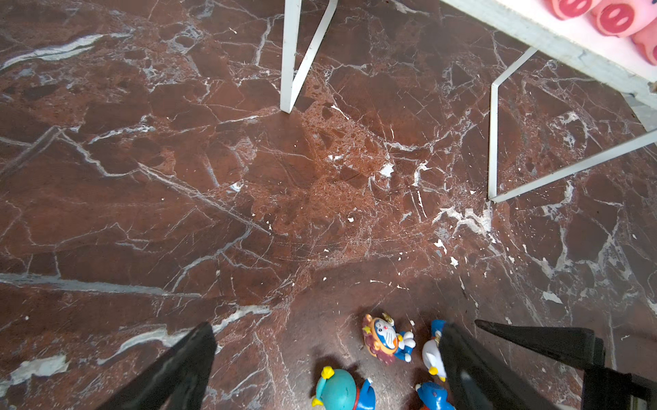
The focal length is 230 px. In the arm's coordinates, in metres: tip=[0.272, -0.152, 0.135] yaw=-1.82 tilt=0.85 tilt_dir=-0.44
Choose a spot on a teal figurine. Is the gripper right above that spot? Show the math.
Teal figurine: pixel (338, 395)
Going straight down, the gripper lands at: (295, 316)
Offset right in the image ~ 0.033 m
Offset up in the image ~ -0.050 m
Image right, in the arm's axes = (cos(yaw), sin(yaw)) = (cos(-1.82), sin(-1.82)) = (-0.247, -0.969)
Image up, in the arm's axes = (-sin(yaw), cos(yaw)) = (0.969, -0.247)
Move = offset right * image right + offset up * image up = 0.033 * (-0.247, -0.969) + (-0.050) * (0.969, -0.247) = (-0.057, -0.020) m
Goal = tip + move = (0.272, -0.152) + (-0.057, -0.020) = (0.215, -0.172) m
Distance to move = sqrt((-0.057)**2 + (-0.020)**2) = 0.060 m
Lined up (within 0.02 m)? 0.060 >= 0.02, so no
